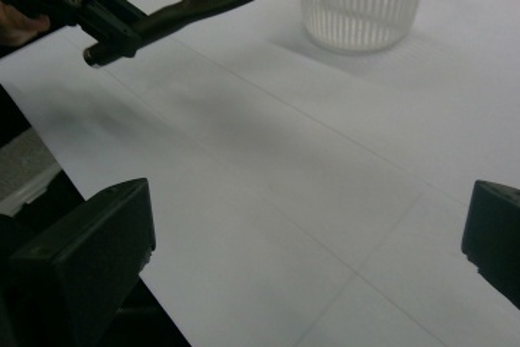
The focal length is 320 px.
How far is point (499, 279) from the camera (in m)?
0.081
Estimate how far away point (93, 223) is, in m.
0.064
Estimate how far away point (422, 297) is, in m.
0.200
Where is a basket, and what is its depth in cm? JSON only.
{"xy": [360, 18], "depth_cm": 30.8}
